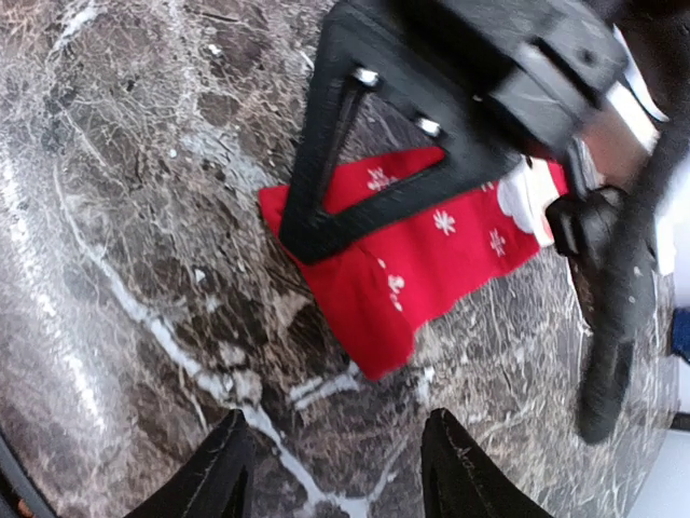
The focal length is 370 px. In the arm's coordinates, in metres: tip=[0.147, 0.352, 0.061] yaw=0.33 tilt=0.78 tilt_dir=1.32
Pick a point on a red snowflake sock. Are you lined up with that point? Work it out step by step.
Red snowflake sock: at (405, 272)
Spot straight below the gripper: (277, 411)
Gap right in the image: about 0.053 m
Gap up in the image: about 0.057 m
Image right, in the arm's axes = (cos(yaw), sin(yaw)) = (cos(0.33), sin(0.33)) = (0.946, 0.324)
Image up, in the arm's axes = (-sin(yaw), cos(yaw)) = (-0.324, 0.946)
Move = gap right * image right + gap up * image up = 0.053 * (0.946, 0.324) + 0.057 * (-0.324, 0.946) = (0.032, 0.071) m
Target = tip + move = (0.147, 0.352) + (0.032, 0.071) = (0.179, 0.423) m
Distance to move = sqrt(0.032^2 + 0.071^2) = 0.078 m
Lined up (within 0.02 m)? 0.078 >= 0.02, so no
